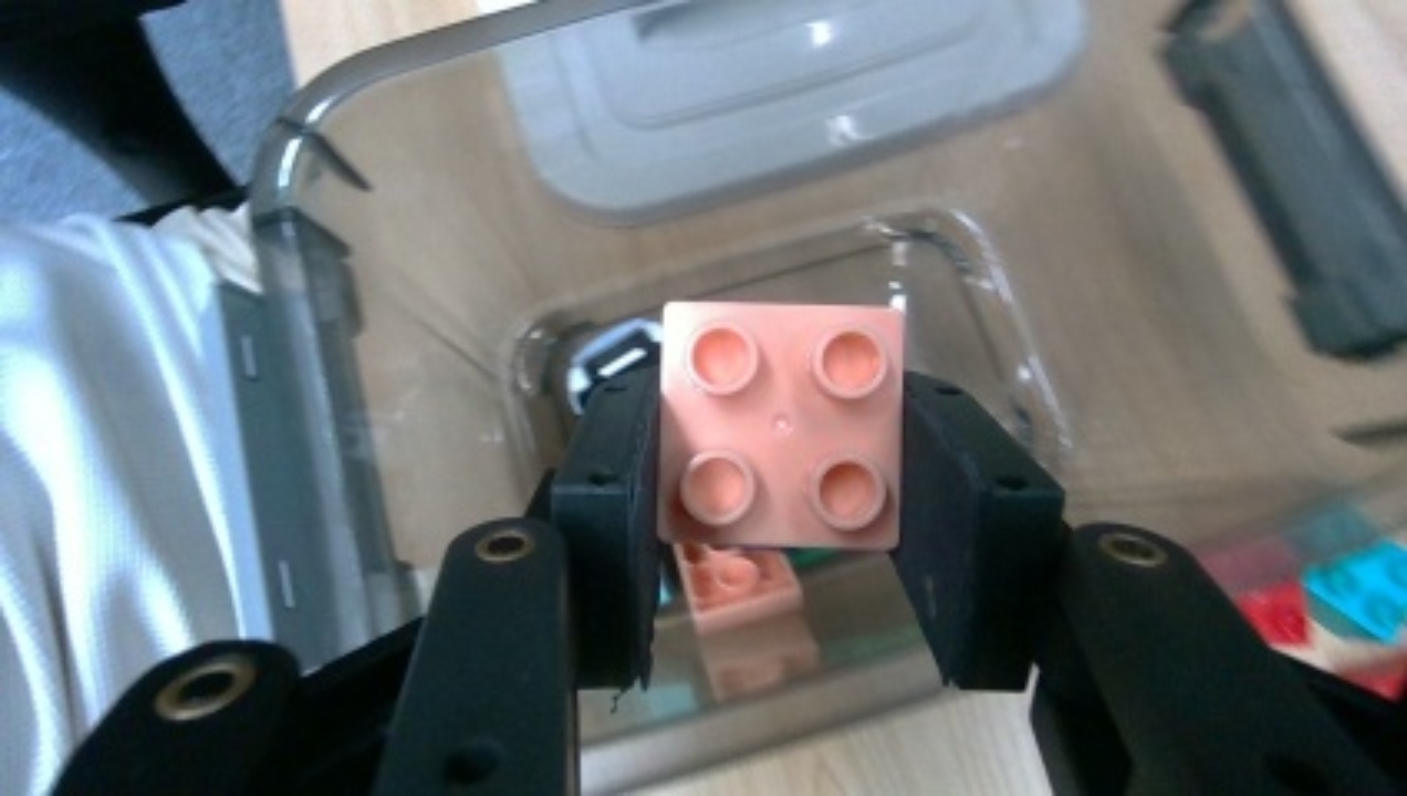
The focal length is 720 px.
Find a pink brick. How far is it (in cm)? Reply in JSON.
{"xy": [778, 373], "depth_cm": 10.5}
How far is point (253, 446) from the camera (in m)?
0.16
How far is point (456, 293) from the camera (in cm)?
28.4
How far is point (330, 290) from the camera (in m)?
0.16
